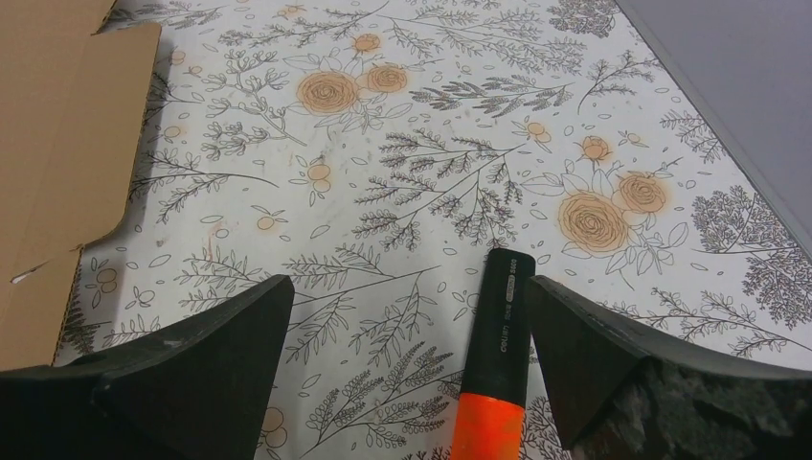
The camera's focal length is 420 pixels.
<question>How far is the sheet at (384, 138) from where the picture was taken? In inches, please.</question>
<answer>10.0 in</answer>
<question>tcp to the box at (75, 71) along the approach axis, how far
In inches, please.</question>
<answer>6.6 in</answer>
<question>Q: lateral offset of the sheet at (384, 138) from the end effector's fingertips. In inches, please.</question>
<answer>0.6 in left</answer>
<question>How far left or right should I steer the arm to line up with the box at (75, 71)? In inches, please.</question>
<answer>8.5 in left</answer>
